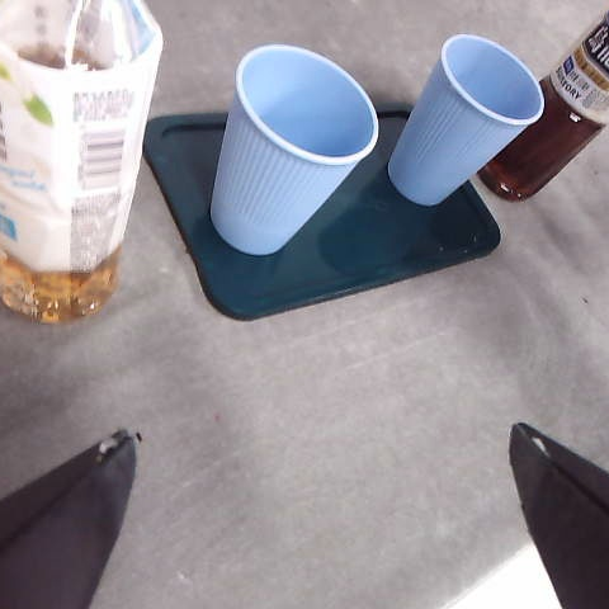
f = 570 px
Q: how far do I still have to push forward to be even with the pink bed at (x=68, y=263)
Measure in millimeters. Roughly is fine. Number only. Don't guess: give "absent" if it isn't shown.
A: absent
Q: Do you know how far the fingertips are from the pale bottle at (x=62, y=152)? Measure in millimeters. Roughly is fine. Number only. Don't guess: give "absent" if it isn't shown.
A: 151
